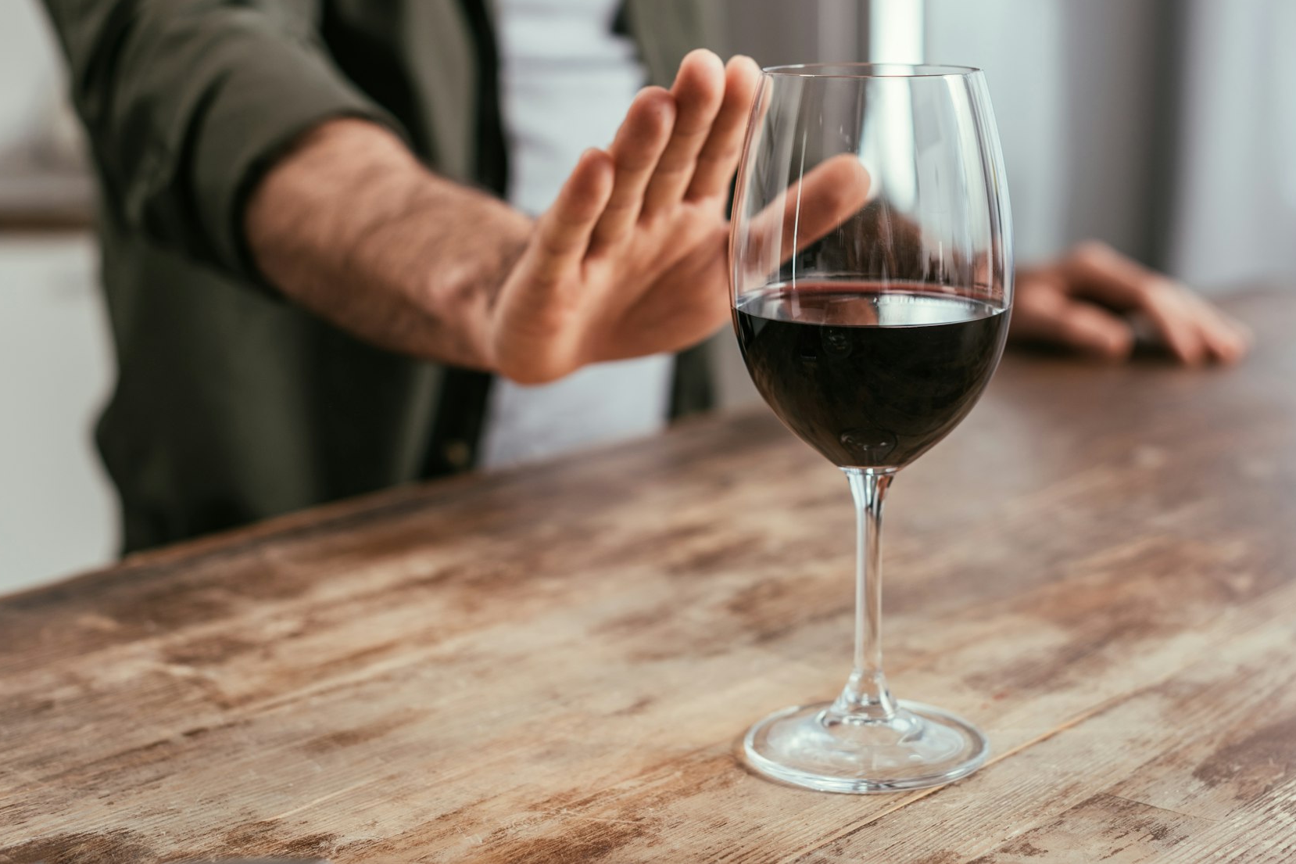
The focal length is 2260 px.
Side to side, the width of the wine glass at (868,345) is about 7.6 cm.
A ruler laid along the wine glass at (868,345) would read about 21.6 cm.
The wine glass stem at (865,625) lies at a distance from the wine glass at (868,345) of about 9.5 cm.
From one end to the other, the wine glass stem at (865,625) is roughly 7.8 cm.
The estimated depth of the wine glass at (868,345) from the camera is 66.7 cm.
